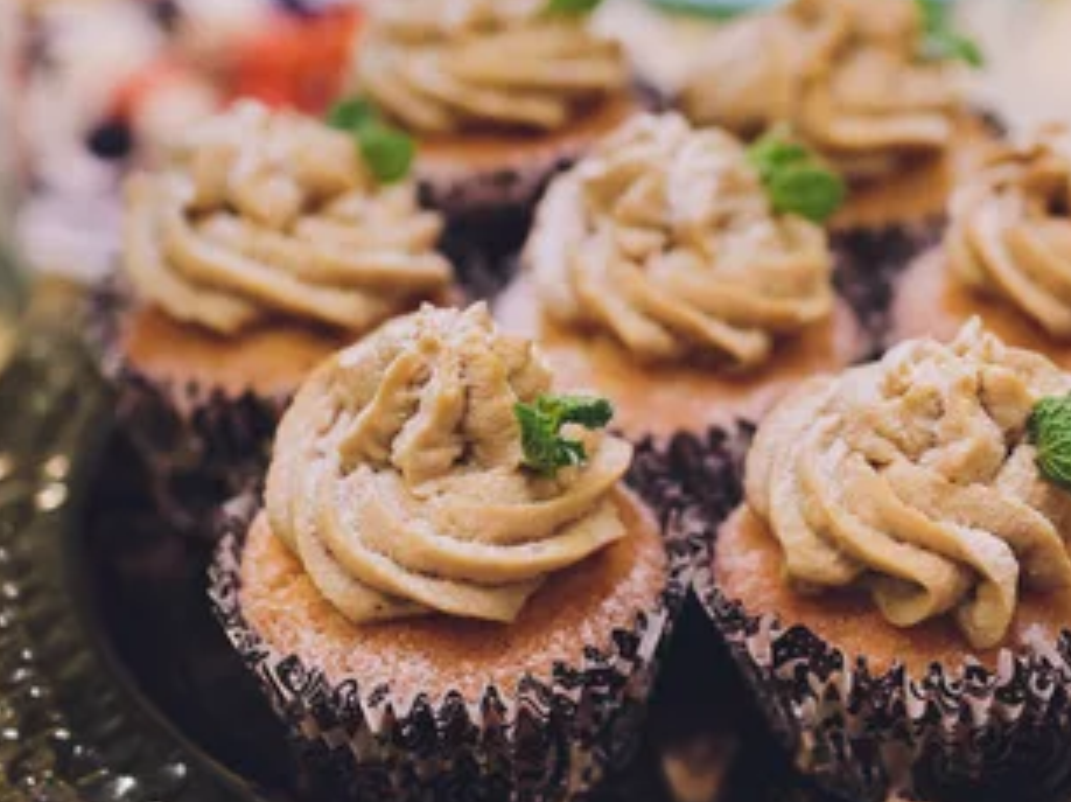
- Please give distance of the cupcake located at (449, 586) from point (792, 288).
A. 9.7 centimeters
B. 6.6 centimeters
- A
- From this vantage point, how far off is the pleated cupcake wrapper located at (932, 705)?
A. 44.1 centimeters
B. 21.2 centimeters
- A
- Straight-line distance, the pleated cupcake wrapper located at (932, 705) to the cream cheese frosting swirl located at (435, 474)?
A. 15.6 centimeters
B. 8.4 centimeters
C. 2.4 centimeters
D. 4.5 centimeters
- B
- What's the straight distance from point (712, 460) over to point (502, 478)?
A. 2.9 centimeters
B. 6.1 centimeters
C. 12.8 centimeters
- B
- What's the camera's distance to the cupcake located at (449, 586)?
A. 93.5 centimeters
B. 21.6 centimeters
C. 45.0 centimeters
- C
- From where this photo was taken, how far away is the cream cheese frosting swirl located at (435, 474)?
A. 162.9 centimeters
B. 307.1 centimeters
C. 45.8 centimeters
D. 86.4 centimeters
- C
